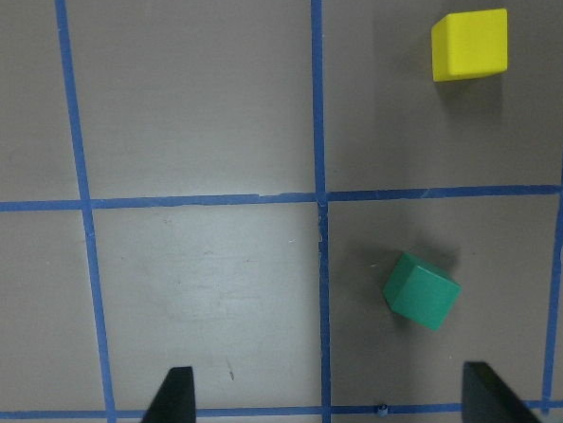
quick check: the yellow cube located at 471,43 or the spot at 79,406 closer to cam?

The yellow cube located at 471,43

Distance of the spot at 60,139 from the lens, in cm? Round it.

Roughly 44 cm

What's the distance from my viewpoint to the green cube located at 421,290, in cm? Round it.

Roughly 40 cm

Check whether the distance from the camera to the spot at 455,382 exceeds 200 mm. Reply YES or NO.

YES

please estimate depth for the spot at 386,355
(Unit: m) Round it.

Roughly 0.47 m

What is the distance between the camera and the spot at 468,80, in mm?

Roughly 416 mm

